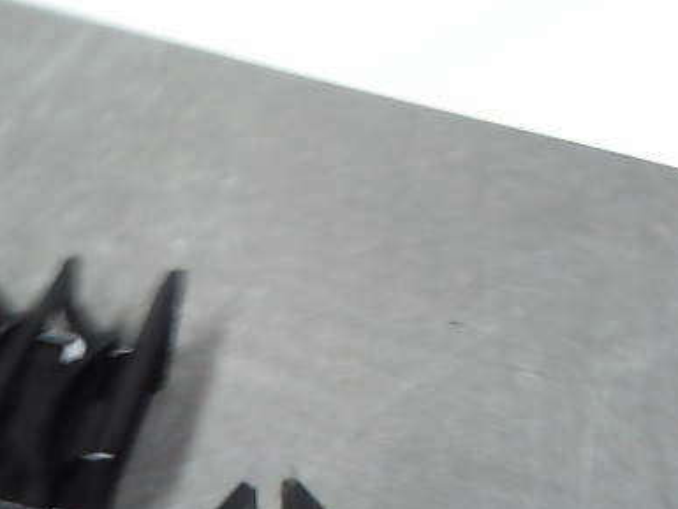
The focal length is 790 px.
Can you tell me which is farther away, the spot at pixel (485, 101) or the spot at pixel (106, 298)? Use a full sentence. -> For the spot at pixel (485, 101) versus the spot at pixel (106, 298), the deeper object is the spot at pixel (485, 101).
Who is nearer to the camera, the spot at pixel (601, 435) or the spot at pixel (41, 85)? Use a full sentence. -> Measured from the camera, the closer of the spot at pixel (601, 435) and the spot at pixel (41, 85) is the spot at pixel (601, 435).
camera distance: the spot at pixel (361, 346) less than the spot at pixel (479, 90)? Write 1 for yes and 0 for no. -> 1
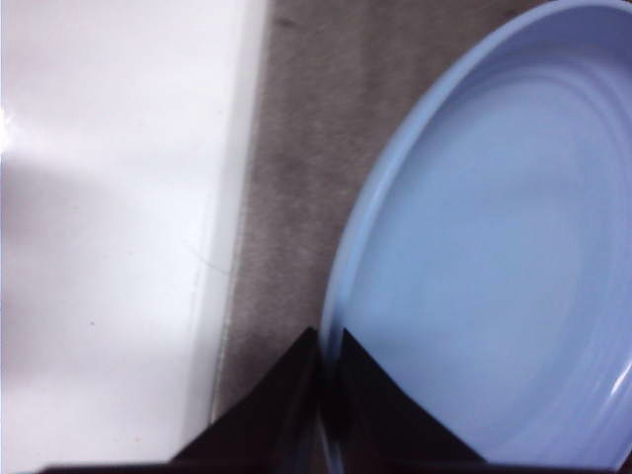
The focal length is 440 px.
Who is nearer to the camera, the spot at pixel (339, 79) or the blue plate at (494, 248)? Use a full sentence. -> Measured from the camera, the closer of the spot at pixel (339, 79) and the blue plate at (494, 248) is the blue plate at (494, 248).
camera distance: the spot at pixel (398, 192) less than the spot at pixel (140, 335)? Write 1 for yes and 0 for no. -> 1
